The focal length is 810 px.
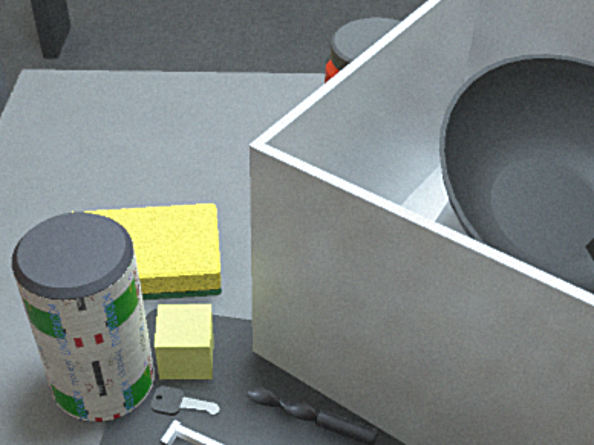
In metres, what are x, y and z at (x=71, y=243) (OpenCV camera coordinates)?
(-0.122, 0.011, 0.428)

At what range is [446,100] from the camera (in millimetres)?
620

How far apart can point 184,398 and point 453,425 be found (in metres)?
0.17

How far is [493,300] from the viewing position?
0.38m

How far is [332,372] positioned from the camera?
0.49 meters

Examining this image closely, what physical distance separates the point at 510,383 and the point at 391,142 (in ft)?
0.71

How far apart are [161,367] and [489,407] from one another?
0.20m

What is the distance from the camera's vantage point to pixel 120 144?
0.69m

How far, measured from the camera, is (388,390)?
46.5 centimetres

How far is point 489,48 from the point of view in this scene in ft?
1.99

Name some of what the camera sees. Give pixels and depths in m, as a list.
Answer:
- bowl (561, 159): 0.527 m
- can (86, 314): 0.415 m
- key (179, 402): 0.496 m

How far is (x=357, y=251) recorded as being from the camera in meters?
0.41

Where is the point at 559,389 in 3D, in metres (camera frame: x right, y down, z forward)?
(0.121, 0.077, 0.382)

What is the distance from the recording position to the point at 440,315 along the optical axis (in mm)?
403
